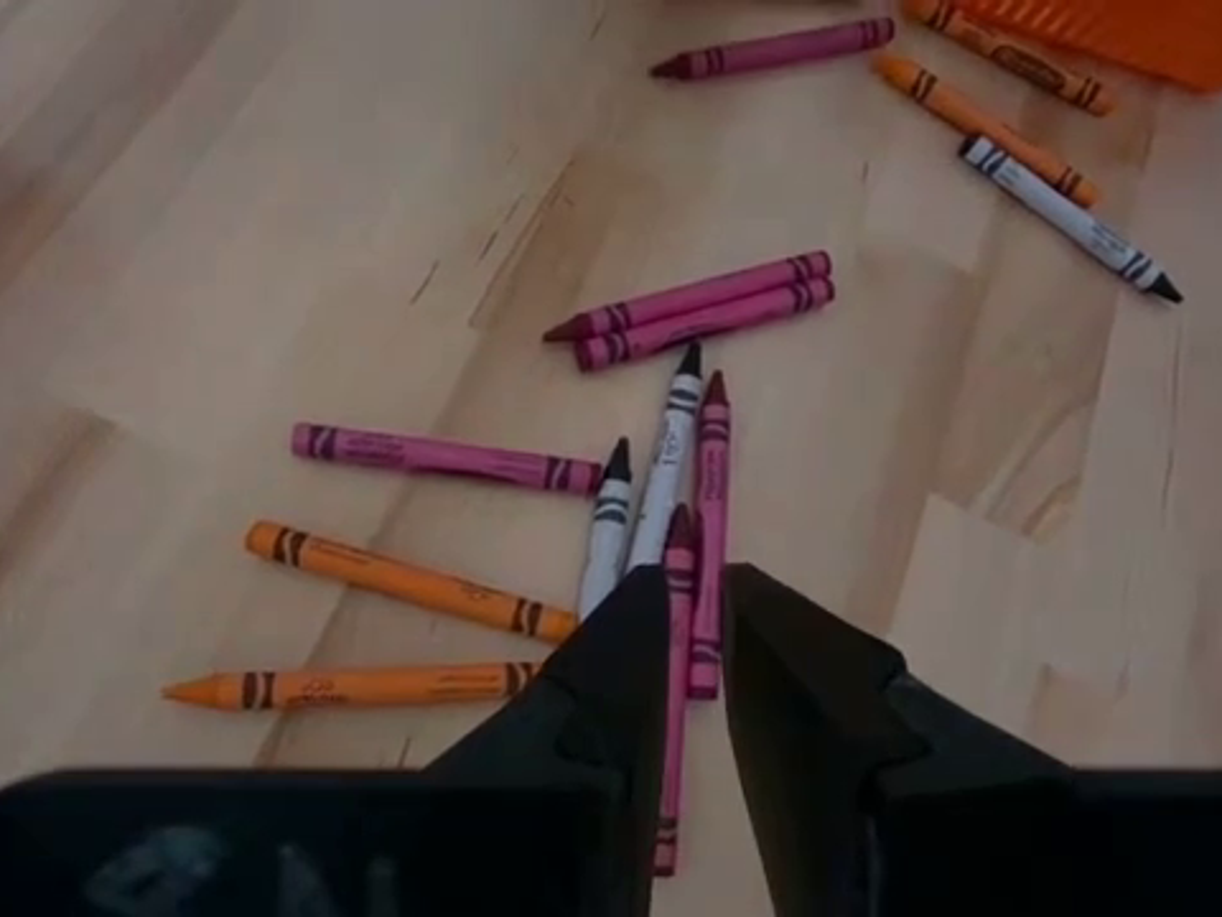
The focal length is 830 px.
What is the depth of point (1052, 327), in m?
0.27
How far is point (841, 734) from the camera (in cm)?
6.4
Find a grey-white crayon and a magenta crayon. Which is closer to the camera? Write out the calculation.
Grey-white crayon: pixel (983, 154), depth ≈ 27.9 cm
Magenta crayon: pixel (678, 301), depth ≈ 24.2 cm
Compare the depths: 24.2 < 27.9
Closer: magenta crayon
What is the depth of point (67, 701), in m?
0.19
